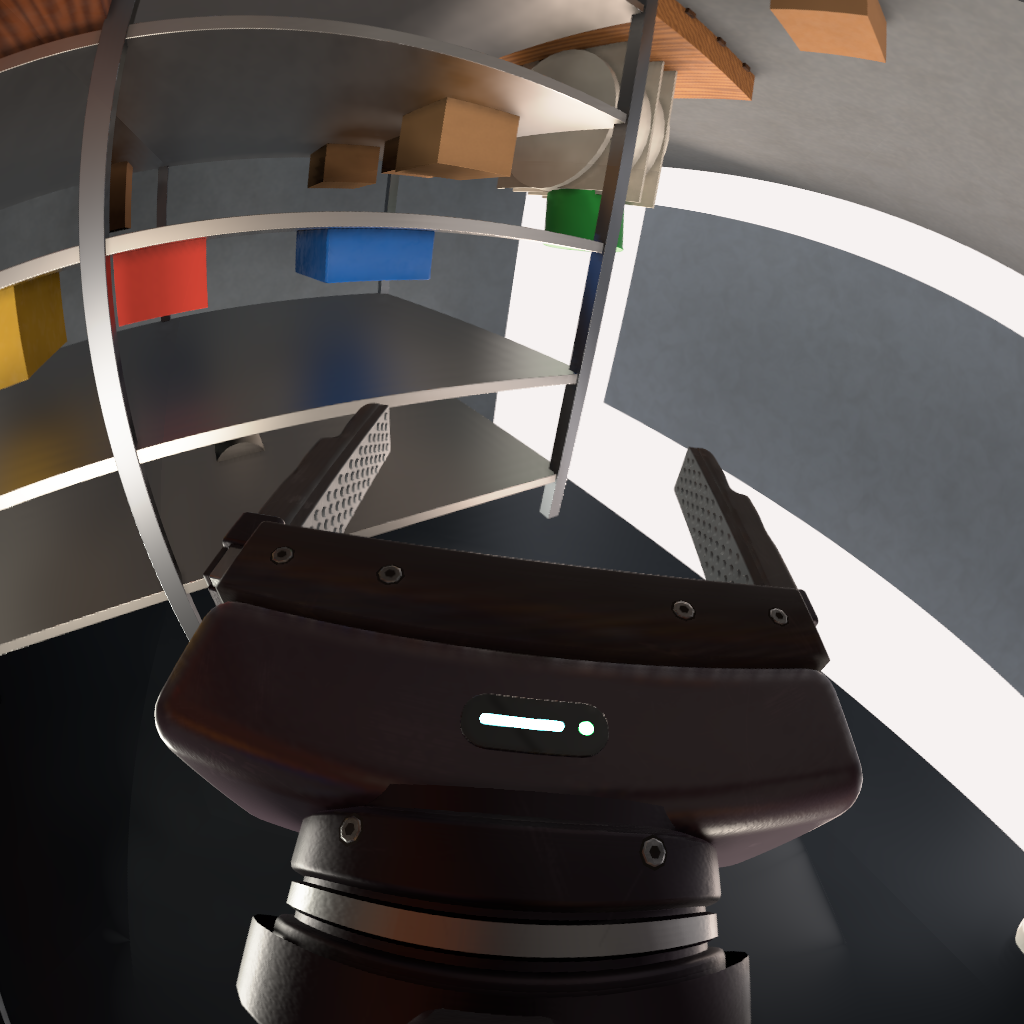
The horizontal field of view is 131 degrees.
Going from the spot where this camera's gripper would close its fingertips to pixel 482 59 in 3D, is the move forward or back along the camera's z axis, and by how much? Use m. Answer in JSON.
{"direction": "forward", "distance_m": 0.550}

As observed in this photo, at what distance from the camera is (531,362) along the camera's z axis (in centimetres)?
160.9

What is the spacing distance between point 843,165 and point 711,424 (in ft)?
20.024

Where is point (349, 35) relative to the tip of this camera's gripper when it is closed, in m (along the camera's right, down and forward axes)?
(-0.363, -1.014, 0.362)

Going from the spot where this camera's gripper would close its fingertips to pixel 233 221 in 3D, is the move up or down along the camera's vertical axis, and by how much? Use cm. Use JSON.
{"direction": "up", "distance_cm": 58.3}

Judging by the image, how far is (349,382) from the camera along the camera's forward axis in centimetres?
121.4

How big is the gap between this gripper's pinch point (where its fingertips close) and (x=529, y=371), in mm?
1422

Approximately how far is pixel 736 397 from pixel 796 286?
92.67 inches

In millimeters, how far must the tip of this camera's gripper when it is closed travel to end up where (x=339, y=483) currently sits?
74

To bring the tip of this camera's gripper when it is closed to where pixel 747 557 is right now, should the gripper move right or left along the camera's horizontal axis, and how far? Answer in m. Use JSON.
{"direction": "right", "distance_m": 0.053}

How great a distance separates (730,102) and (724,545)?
3423 millimetres

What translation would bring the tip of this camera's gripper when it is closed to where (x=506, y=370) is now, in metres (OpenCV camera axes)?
(-0.028, -0.459, 1.315)

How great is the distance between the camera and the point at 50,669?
7.943 ft

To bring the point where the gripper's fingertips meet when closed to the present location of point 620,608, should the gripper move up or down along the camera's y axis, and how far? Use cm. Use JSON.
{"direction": "down", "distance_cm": 4.0}

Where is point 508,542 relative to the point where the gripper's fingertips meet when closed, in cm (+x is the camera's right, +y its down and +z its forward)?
(-5.0, 37.5, 498.5)

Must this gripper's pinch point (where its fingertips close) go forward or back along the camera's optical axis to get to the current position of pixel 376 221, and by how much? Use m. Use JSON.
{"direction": "forward", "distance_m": 0.702}

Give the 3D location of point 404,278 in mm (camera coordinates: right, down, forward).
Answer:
(-363, -788, 1340)

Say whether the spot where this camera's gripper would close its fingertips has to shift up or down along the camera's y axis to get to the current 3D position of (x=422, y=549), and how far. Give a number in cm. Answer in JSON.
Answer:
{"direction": "down", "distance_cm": 3.1}

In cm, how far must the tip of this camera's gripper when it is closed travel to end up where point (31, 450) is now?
143.8

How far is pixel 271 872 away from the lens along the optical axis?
1.921 m
